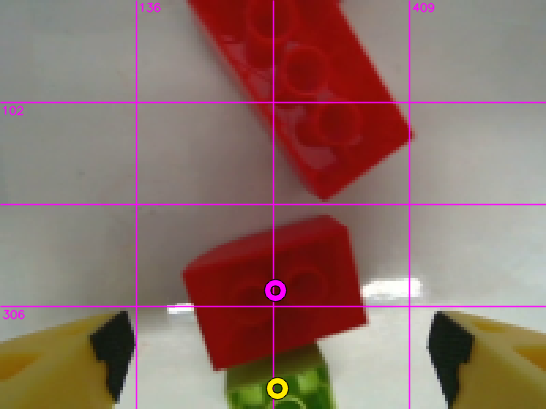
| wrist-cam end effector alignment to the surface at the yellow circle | 0.0 cm left, 2.4 cm down |
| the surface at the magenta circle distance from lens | 9.7 cm |
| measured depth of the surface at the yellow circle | 10.3 cm |
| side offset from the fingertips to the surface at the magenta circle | 0.1 cm left |
